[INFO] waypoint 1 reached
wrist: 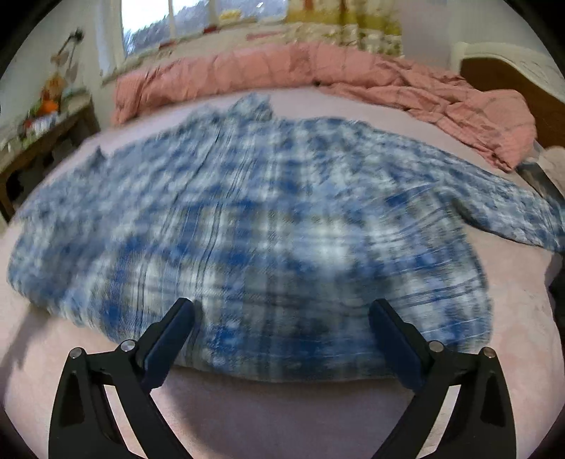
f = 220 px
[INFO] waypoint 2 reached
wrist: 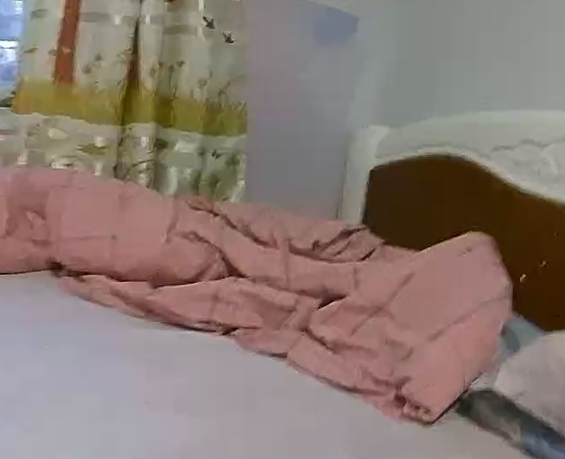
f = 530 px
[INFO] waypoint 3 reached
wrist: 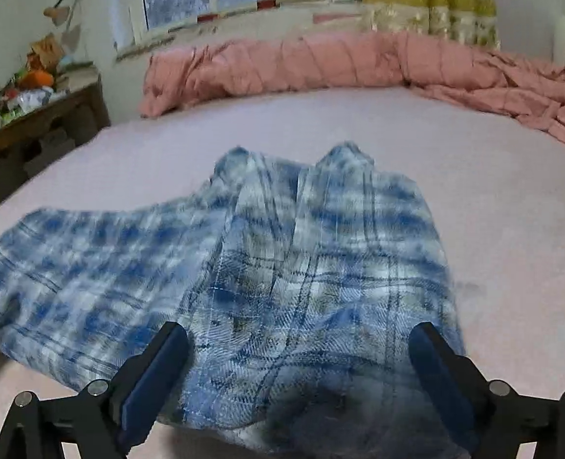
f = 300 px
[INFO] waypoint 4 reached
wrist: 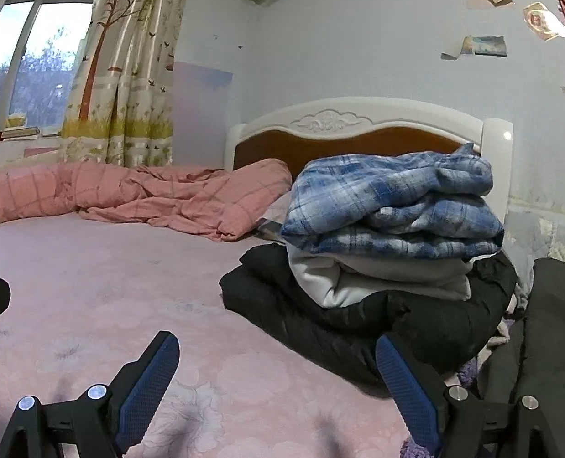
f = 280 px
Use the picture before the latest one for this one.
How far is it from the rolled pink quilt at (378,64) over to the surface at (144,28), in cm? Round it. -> Approximately 128 centimeters.
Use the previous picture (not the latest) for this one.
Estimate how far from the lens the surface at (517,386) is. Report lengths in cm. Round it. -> 11 centimeters.
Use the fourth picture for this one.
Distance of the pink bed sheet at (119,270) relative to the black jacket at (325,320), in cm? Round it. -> Close to 38 centimeters.
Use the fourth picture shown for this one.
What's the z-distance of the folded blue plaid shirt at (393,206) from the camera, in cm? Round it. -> The folded blue plaid shirt at (393,206) sits about 21 centimeters away.
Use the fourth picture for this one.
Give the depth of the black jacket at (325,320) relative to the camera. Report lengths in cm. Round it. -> It's about 23 centimeters away.
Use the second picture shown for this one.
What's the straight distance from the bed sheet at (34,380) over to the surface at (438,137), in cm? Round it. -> Around 117 centimeters.
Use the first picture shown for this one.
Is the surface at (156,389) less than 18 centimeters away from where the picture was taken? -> Yes
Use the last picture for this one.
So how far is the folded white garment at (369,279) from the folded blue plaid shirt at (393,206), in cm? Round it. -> Just about 7 centimeters.
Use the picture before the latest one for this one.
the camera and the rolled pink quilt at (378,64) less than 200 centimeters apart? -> Yes
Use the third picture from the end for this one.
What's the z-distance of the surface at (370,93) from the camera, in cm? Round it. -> I'd say 164 centimeters.
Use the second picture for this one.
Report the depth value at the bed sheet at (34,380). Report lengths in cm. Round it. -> Its depth is about 50 centimeters.
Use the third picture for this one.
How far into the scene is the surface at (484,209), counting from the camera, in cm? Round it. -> Approximately 26 centimeters.
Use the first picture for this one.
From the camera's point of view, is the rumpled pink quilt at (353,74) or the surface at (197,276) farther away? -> The rumpled pink quilt at (353,74) sits farther back.
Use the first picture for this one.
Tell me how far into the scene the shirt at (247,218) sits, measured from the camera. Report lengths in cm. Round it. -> About 16 centimeters from the camera.
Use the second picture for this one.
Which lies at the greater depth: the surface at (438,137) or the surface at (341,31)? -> The surface at (341,31) lies farther out.
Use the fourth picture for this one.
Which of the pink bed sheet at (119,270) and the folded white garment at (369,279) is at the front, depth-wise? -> Closer: the folded white garment
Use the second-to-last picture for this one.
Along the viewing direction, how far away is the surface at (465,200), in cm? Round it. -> Roughly 27 centimeters from the viewpoint.
